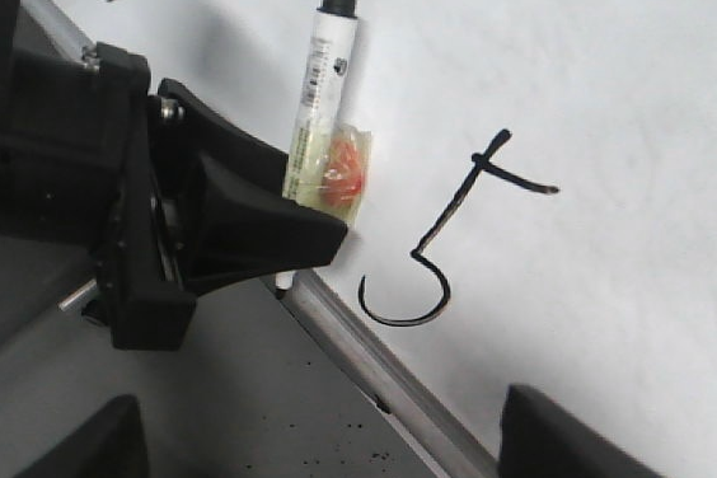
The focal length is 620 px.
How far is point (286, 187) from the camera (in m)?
0.259
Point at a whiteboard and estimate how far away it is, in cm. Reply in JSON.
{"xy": [590, 293], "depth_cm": 20.9}
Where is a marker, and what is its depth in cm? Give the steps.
Position in the image: (336, 20)
Opposite edges: (302, 94), (339, 102)
Apparent size = √((339 − 302)² + (102 − 94)²) = 38 px
True size ≈ 1.5 cm
Depth = focal length × true size ÷ apparent size = 620 × 1.5 ÷ 38 = 24.5 cm
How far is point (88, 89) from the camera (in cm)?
20.1
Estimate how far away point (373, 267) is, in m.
0.268
